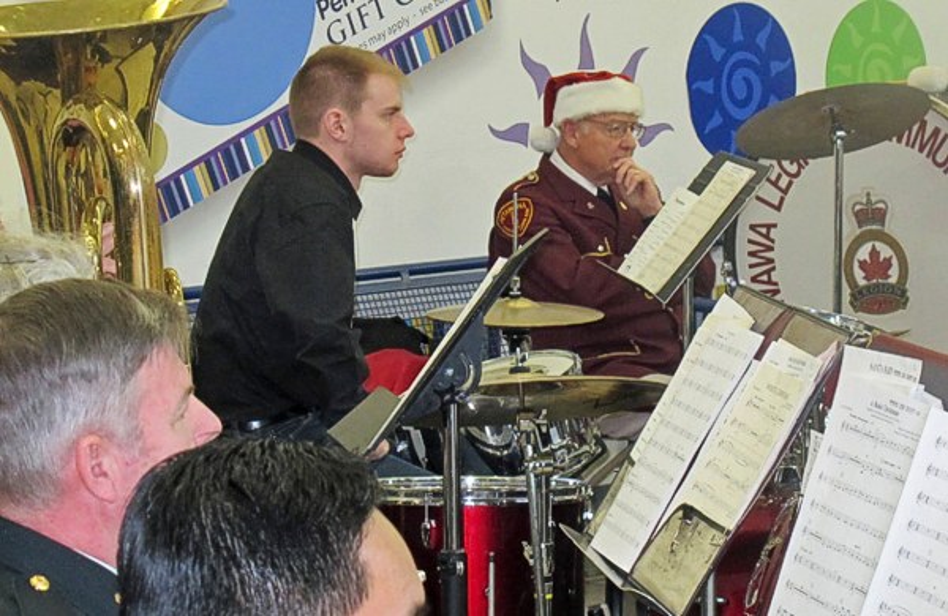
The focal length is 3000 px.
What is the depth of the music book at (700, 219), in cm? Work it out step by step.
Edges: (742, 157), (640, 288)
Actual size ≈ 29.7 cm
Size in the image = √((742 − 640)² + (288 − 157)²) = 166 px
Depth = focal length × actual size / size in the image = 3000 × 29.7 / 166 = 536.7 cm
